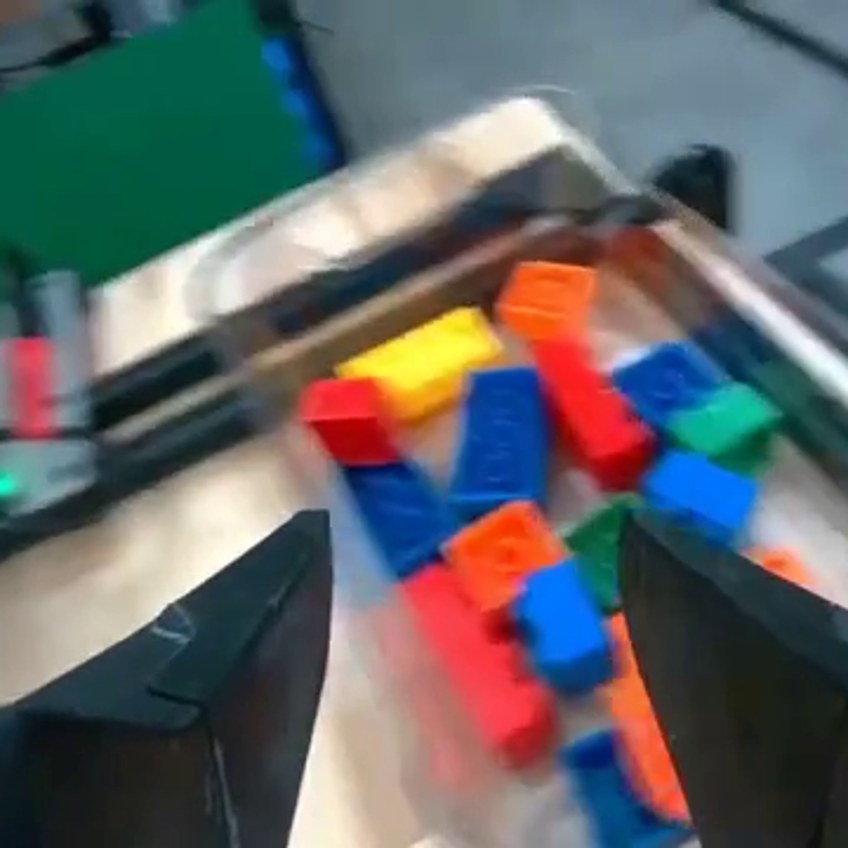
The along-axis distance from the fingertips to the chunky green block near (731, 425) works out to 15.8 cm.
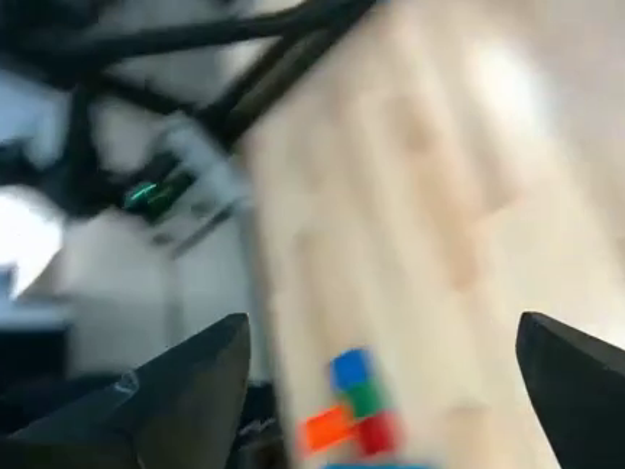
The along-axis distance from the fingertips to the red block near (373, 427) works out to 23.8 cm.
